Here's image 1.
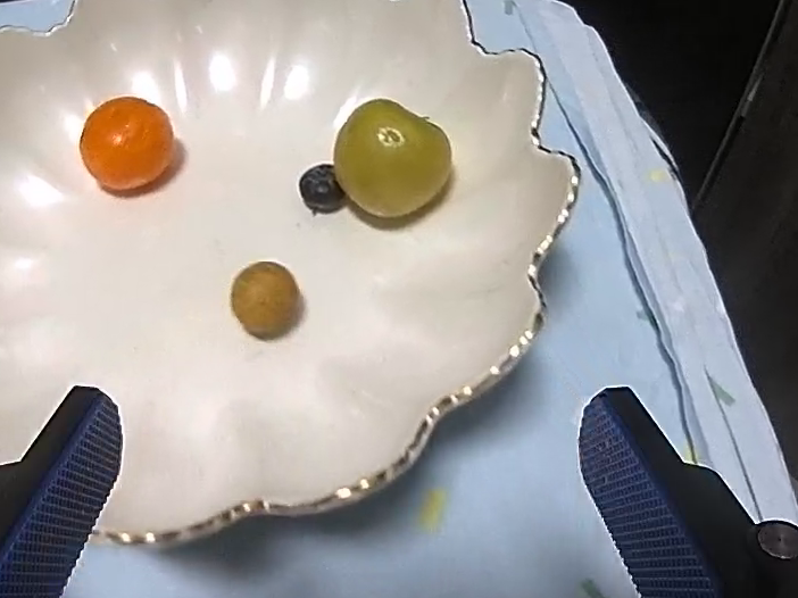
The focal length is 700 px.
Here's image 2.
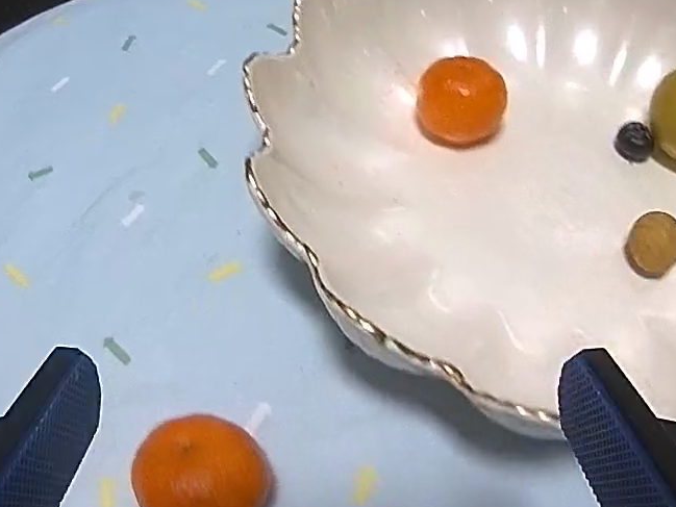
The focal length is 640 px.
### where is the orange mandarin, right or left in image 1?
left

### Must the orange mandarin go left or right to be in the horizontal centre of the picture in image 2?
left

